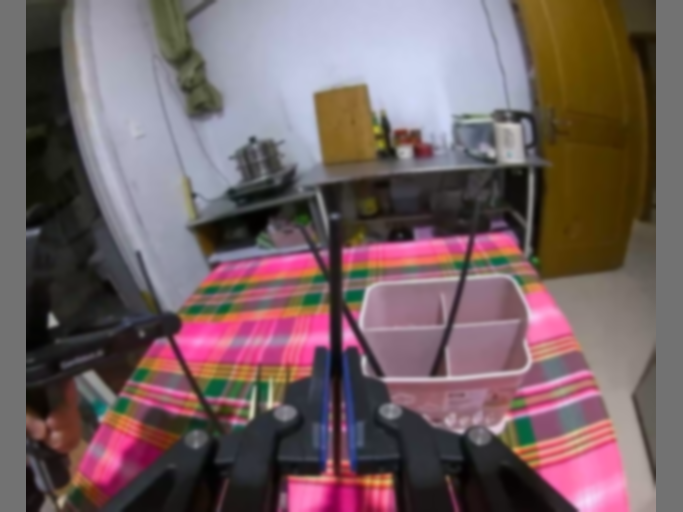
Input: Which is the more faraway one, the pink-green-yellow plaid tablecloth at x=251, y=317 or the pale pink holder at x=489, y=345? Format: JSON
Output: {"value": "pink-green-yellow plaid tablecloth"}
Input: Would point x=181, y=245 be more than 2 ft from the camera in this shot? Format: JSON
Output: {"value": true}
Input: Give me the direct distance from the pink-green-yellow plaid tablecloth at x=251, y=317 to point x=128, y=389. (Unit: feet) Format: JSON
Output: {"value_ft": 1.0}
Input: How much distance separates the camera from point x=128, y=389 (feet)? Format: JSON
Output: {"value_ft": 1.3}
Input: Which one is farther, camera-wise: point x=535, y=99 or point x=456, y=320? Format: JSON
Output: {"value": "point x=535, y=99"}
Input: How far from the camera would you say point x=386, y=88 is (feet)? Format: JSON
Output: {"value_ft": 4.6}
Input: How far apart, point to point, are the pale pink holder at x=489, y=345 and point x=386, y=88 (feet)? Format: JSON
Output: {"value_ft": 5.1}
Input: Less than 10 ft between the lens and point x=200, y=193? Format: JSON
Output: {"value": true}
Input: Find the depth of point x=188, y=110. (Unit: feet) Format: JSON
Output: {"value_ft": 4.7}
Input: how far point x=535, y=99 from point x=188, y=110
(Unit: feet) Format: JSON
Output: {"value_ft": 6.9}
